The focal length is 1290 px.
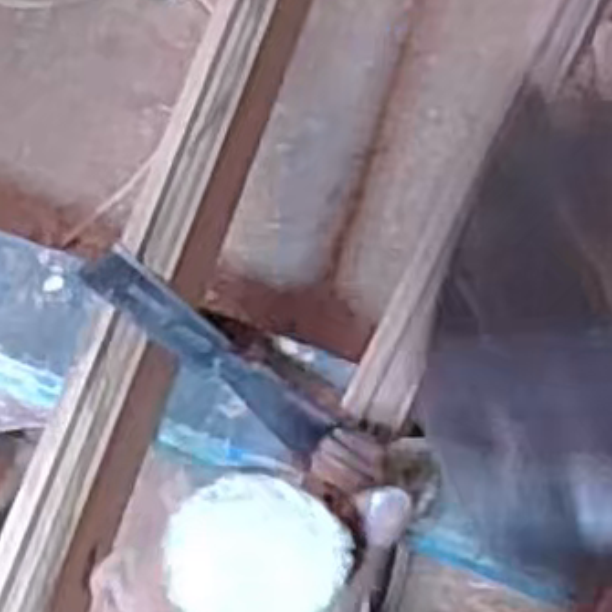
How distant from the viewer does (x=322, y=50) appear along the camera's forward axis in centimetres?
177.7

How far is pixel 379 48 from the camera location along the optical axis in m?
1.77

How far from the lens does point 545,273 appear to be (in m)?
0.11

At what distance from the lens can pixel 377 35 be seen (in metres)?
1.78
